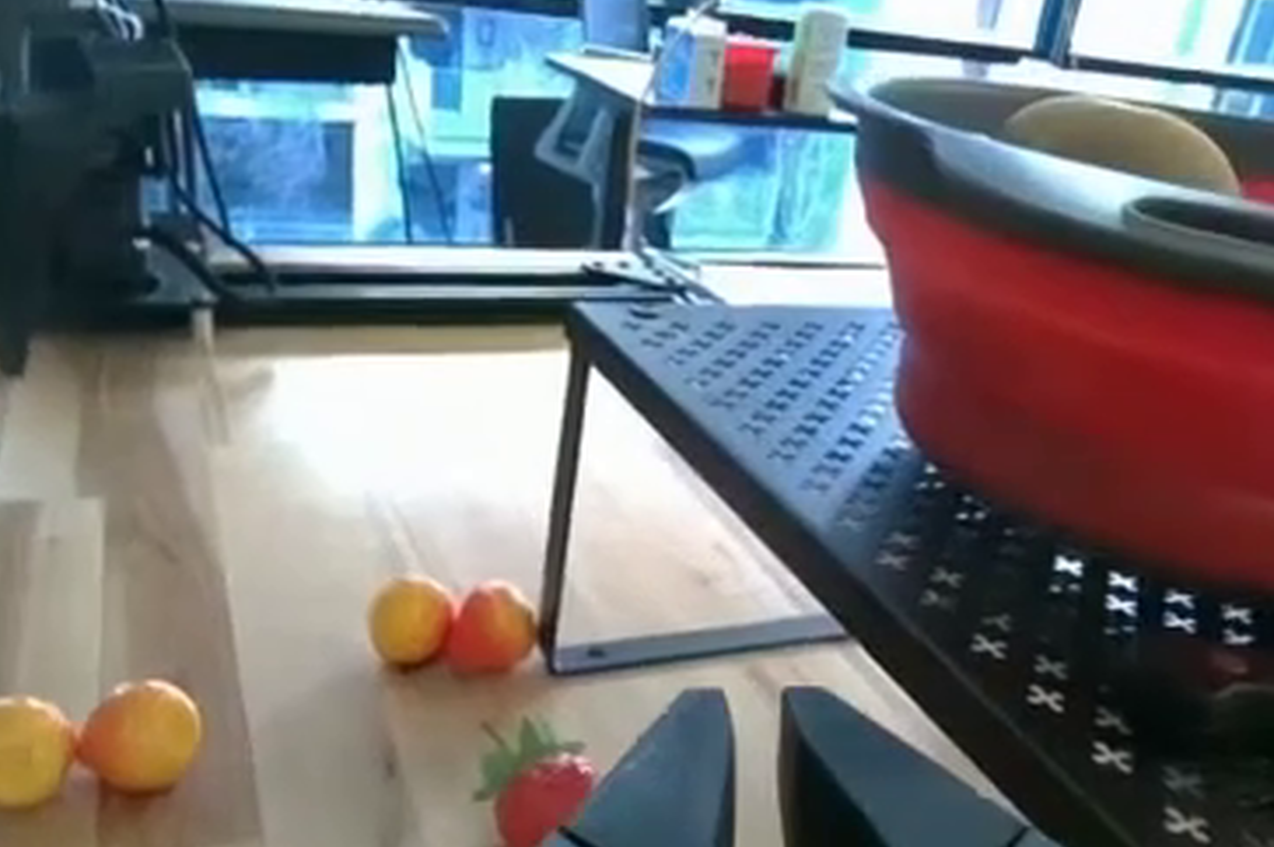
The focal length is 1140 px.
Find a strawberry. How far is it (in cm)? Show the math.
Position in the image: (537, 789)
Edge pixels: (495, 801), (576, 746)
Span in pixels = sqrt((576 - 495)^2 + (801 - 746)^2) = 98 px
Real span ≈ 2.8 cm
Depth = focal length * real span / span in pixels = 1140 * 2.8 / 98 = 32.6 cm
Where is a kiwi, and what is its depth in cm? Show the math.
Position in the image: (1079, 127)
Edge pixels: (1020, 112), (1231, 162)
Span in pixels = sqrt((1231 - 1020)^2 + (162 - 112)^2) = 217 px
Real span ≈ 5.0 cm
Depth = focal length * real span / span in pixels = 1140 * 5.0 / 217 = 26.3 cm
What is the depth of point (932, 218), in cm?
21.2
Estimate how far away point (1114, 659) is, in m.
0.200
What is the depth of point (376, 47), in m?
1.094
